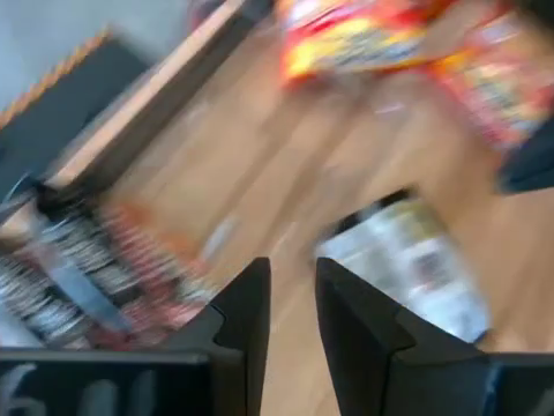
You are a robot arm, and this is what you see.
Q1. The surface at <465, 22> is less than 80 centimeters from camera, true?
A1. Yes.

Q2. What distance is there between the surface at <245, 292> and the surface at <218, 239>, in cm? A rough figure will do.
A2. 24 centimeters.

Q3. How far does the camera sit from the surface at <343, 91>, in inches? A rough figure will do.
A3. 15 inches.

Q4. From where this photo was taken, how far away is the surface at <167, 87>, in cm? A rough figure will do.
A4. 32 centimeters.

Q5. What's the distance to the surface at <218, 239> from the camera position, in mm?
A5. 315 millimeters.

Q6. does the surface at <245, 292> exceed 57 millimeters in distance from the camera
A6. Yes.

